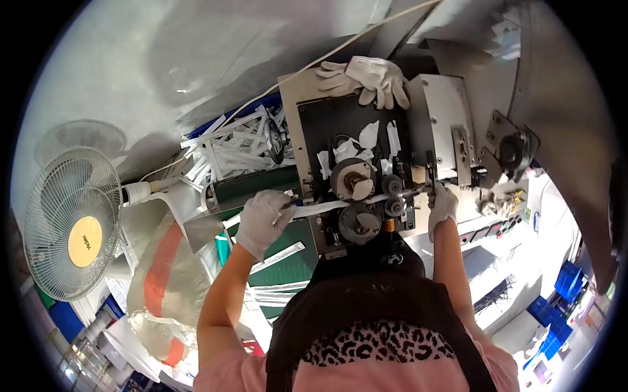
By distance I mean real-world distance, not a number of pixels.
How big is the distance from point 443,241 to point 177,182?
1039 millimetres

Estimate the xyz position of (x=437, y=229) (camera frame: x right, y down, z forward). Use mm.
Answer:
(239, 40, 351)

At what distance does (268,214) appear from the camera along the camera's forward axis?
0.358 metres

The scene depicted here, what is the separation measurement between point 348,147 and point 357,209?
0.496ft

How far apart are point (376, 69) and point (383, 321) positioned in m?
0.494

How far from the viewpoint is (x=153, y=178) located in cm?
105.5

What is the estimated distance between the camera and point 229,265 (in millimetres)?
321

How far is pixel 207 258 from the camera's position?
81.2cm

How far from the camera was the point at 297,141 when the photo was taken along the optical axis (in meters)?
0.476

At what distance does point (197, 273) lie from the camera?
650mm

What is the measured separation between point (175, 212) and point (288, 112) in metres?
0.607

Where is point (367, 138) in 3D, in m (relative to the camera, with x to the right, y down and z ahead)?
(0.116, -0.166, 0.444)

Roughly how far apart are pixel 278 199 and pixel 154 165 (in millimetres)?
1371

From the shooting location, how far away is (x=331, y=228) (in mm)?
478

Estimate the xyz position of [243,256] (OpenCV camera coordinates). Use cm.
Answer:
(-13.4, 8.5, 33.8)

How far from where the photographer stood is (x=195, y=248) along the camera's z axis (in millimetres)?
505

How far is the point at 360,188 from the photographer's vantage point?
0.366m

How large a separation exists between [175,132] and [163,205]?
1.357ft
